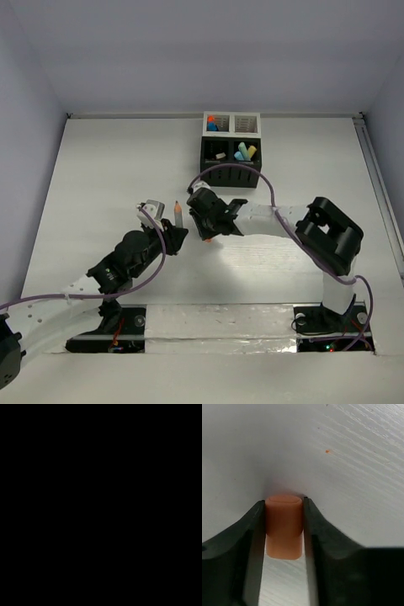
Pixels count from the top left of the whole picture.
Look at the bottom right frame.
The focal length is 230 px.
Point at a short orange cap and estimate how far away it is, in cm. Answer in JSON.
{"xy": [283, 528], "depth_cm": 13.1}
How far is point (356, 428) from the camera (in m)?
0.14
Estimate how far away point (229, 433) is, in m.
0.14
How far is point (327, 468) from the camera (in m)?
0.14
